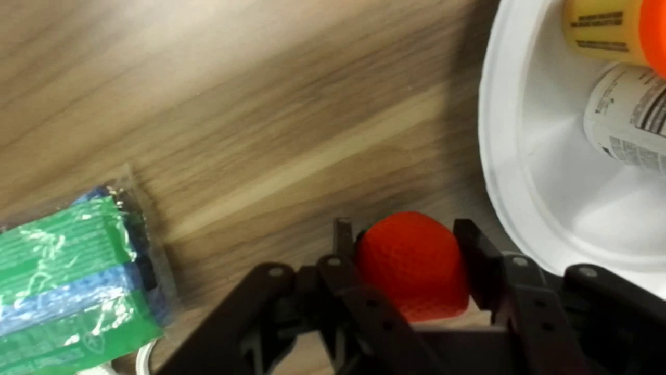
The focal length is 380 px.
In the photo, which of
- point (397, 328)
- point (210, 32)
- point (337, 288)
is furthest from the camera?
point (210, 32)

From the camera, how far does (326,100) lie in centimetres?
16.8

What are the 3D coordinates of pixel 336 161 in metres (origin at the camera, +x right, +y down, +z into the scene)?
(0.001, -0.014, 0.180)

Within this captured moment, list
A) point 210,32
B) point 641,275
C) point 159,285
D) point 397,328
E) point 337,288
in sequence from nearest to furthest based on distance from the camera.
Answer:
point 397,328 → point 337,288 → point 210,32 → point 159,285 → point 641,275

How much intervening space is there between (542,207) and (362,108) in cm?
9.9

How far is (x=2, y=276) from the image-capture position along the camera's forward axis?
159 millimetres

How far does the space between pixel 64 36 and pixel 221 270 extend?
0.406 ft

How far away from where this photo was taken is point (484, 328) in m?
0.098

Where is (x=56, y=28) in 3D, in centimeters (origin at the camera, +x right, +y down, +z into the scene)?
(-10.9, -6.3, 15.0)

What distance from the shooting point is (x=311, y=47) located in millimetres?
159

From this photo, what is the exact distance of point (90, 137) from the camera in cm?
16.8

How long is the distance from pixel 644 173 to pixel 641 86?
0.214ft

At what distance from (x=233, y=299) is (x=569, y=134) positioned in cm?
16.8

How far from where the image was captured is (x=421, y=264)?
0.137m

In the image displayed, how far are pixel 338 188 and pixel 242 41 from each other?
0.256ft

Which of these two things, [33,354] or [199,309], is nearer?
[33,354]

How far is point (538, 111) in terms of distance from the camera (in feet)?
0.571

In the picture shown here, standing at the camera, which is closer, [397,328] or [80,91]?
[397,328]

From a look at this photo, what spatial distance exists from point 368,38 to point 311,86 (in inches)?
1.21

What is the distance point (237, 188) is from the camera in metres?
0.182

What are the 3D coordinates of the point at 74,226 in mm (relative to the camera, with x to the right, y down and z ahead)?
(-109, 15, 159)

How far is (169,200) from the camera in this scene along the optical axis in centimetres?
18.3
